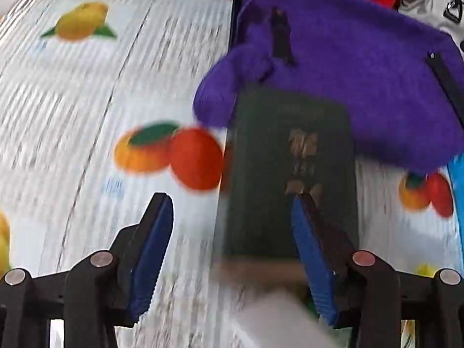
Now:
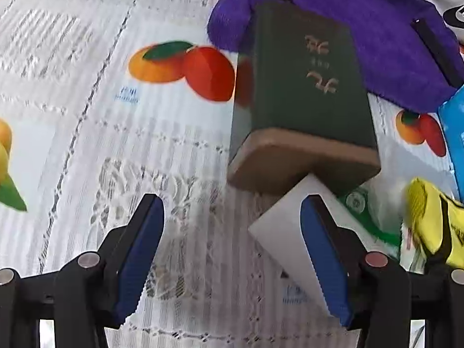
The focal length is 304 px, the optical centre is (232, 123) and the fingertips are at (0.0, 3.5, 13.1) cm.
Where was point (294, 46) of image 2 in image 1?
[276, 151]
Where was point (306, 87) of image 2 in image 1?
[285, 203]
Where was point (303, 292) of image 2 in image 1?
out of view
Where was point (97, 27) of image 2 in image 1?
[84, 106]
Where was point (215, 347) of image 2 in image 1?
out of view
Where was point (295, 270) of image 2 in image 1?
out of view
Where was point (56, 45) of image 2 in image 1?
[43, 129]
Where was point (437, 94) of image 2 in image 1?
[448, 151]
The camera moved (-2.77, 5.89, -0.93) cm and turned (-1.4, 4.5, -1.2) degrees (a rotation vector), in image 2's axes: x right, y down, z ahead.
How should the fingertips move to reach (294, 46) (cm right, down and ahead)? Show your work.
In image 1: (276, 151)
Lens distortion: small
With the camera's turn undone = (276, 151) rotated by (1.4, -4.5, 1.2) degrees = (251, 144)
Parallax in y = 144 - 46 = 98 px
Pixels from centre = 144 - 123 = 21 px
Depth = (focal length * move down - pixels from centre * move ahead) / parallax = (304 * 5.89 - 21 * (-0.93)) / 98 = (1790.56 - (-19.53)) / 98 = 1810.09 / 98 = 18.5 cm
Right of the camera ≈ 3.9 cm
Down from the camera ≈ -4.9 cm
From the fingertips = (right, down, depth) - fingertips = (3.9, -4.9, 18.5) - (0.0, 3.5, 13.1) = (3.9, -8.4, 5.4) cm
Between the fingers? no
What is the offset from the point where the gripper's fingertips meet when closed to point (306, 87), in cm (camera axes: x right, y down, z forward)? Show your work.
In image 1: (285, 203)
Lens distortion: small
With the camera's turn undone = (285, 203) rotated by (1.4, -4.5, 1.2) degrees = (259, 195)
Parallax in y = 195 - 87 = 108 px
Pixels from centre = 195 - 123 = 72 px
Depth = (focal length * move down - pixels from centre * move ahead) / parallax = (304 * 5.89 - 72 * (-0.93)) / 108 = (1790.56 - (-66.96)) / 108 = 1857.52 / 108 = 17.2 cm
Right of the camera = (x - centre x) * depth / focal length = (306 - 232) * 17.2 / 304 = 4.2 cm
Down from the camera = (y - centre y) * depth / focal length = (87 - 123) * 17.2 / 304 = -2.0 cm
From the fingertips = (right, down, depth) - fingertips = (4.2, -2.0, 17.2) - (0.0, 3.5, 13.1) = (4.2, -5.5, 4.1) cm
Between the fingers? no
